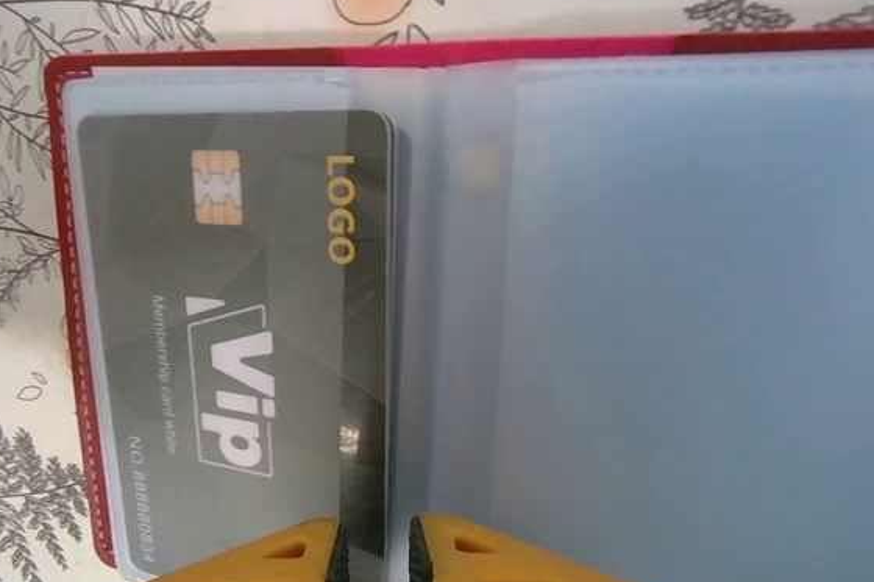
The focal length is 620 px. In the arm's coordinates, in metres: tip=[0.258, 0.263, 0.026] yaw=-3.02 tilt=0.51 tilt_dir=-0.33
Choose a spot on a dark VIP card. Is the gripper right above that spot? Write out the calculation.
Dark VIP card: pixel (238, 227)
Spot straight below the gripper: (391, 534)
Offset right in the picture ≈ -0.024 m
Offset up in the picture ≈ 0.047 m
Picture right, in the arm's axes = (cos(yaw), sin(yaw)) = (cos(-3.02), sin(-3.02)) = (-0.993, -0.121)
Picture up, in the arm's axes = (-sin(yaw), cos(yaw)) = (0.121, -0.993)
Move = offset right × picture right + offset up × picture up = -0.024 × (-0.993, -0.121) + 0.047 × (0.121, -0.993) = (0.030, -0.044) m
New position = tip + move = (0.258, 0.263) + (0.030, -0.044) = (0.288, 0.219) m
Distance to move = √(0.030² + (-0.044)²) = 0.053 m
Lined up (within 0.02 m)? 0.053 ≥ 0.02, so no
